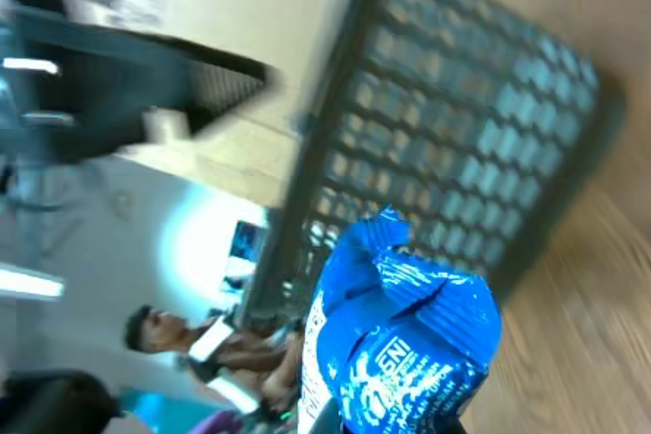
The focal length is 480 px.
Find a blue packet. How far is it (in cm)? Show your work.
Pixel: (402, 320)
Opposite edges: (310, 314), (461, 413)
Size in the image = sqrt((461 - 310)^2 + (413 - 314)^2) = 181 px
Actual size: about 2.9 cm
Depth = focal length * actual size / size in the image = 480 * 2.9 / 181 = 7.7 cm
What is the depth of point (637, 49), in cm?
44.9
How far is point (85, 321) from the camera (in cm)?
451.9
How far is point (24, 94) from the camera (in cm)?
20.3
